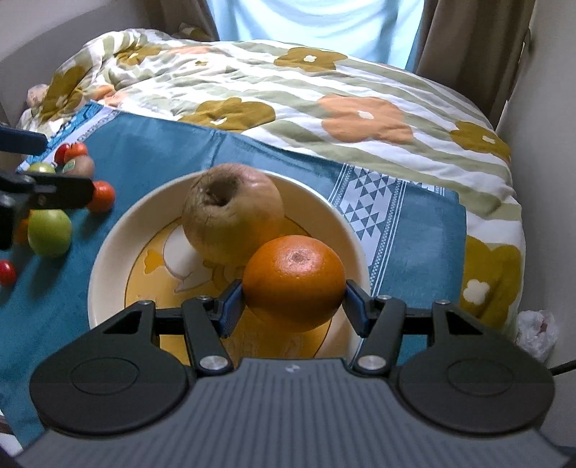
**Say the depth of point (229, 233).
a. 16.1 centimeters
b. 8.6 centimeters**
a

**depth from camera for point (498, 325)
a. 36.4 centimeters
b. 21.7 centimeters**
a

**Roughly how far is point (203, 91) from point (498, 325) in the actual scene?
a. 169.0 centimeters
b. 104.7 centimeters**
b

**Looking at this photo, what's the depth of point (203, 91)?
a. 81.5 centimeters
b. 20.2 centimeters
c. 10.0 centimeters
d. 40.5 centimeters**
a

